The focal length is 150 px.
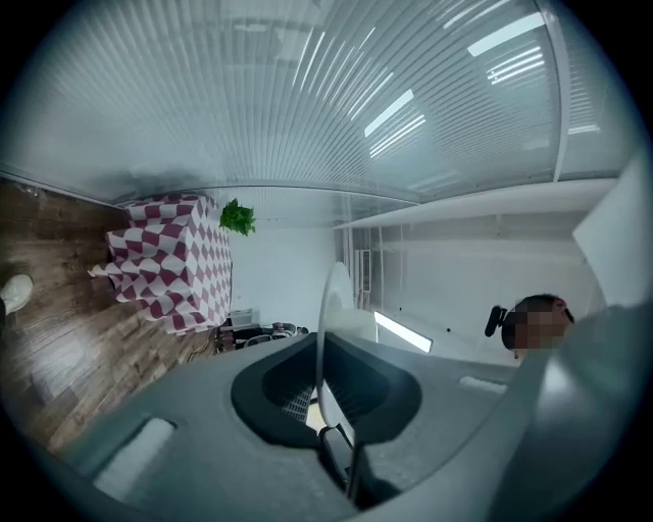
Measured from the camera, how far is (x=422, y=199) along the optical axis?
1.189m

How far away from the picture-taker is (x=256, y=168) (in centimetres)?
60.8

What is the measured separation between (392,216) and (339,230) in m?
1.741

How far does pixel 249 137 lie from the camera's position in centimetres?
39.3

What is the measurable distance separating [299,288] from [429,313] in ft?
8.728

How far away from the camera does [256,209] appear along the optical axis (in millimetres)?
1328

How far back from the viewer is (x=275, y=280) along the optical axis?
3.175m

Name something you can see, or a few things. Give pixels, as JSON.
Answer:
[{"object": "table", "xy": [171, 263]}, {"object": "plate", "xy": [327, 316]}]

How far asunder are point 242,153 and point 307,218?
5.384 ft

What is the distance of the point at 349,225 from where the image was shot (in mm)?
3005

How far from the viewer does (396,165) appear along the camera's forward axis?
25.47 inches

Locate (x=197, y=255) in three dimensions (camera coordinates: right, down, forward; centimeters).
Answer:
(-59.3, -2.3, 59.3)

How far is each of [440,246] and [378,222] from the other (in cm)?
111.3

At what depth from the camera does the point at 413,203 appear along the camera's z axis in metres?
1.299

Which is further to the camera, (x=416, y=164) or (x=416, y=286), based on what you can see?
(x=416, y=286)

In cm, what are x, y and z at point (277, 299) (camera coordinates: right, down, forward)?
(-105.9, 85.7, 323.9)

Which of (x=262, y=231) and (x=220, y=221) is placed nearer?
(x=220, y=221)

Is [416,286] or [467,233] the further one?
[416,286]
